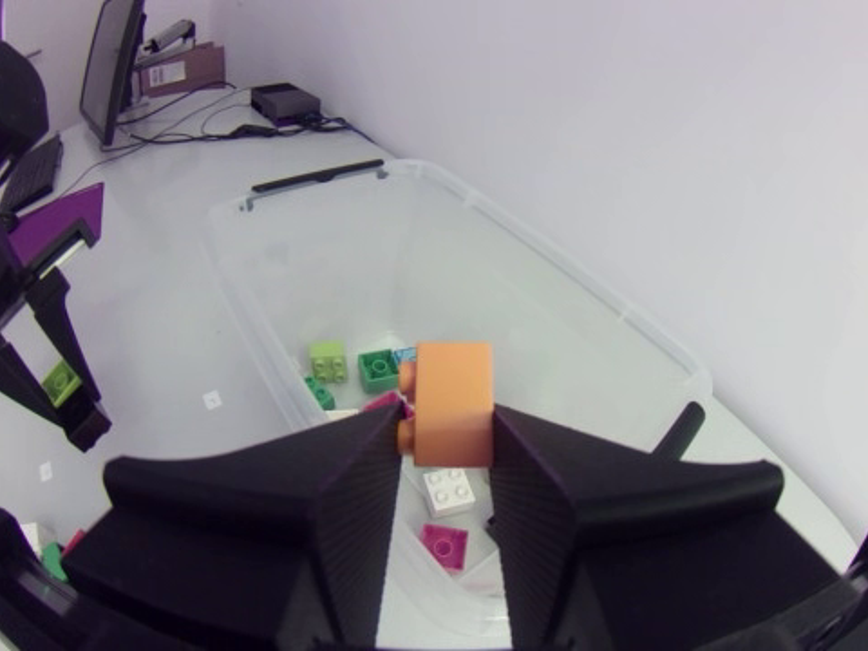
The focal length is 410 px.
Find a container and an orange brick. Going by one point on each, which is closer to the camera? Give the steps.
Container: at (613, 311), depth ≈ 23.4 cm
Orange brick: at (452, 398), depth ≈ 9.7 cm
Compare the depths: 9.7 < 23.4
Closer: orange brick
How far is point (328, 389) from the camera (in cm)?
35.6
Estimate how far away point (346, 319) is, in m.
0.367
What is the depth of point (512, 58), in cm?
51.3
